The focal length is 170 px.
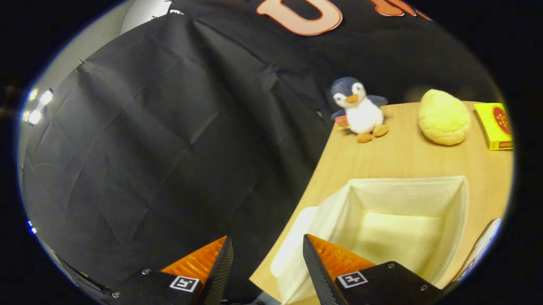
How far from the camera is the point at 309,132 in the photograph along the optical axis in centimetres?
95.1

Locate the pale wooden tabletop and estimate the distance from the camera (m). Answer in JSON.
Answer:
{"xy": [394, 153], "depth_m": 0.389}

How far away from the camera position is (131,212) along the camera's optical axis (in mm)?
482

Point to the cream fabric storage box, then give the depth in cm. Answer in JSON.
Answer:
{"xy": [394, 219], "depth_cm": 23.9}

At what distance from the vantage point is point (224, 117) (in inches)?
29.31

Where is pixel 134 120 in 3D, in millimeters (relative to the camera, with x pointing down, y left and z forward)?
(-164, 539, 514)

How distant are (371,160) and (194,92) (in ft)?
2.427

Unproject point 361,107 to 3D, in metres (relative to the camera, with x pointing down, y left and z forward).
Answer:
(-0.155, -0.260, 0.437)

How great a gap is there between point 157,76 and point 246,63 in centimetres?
43.7

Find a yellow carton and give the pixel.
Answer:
(496,124)

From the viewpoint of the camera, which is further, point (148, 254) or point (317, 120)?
point (317, 120)

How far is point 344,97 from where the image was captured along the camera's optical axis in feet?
1.383

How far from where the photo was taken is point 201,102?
683 mm

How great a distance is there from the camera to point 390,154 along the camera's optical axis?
15.72 inches

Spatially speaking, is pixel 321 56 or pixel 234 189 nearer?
pixel 321 56

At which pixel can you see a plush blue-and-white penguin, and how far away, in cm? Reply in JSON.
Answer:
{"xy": [358, 110], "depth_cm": 44.5}

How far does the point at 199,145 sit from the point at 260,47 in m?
0.638

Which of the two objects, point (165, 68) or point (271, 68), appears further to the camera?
point (271, 68)

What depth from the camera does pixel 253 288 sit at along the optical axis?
2.572 feet

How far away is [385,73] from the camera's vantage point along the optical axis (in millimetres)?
484

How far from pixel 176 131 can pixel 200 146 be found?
0.420 feet

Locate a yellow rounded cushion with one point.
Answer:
(444, 117)
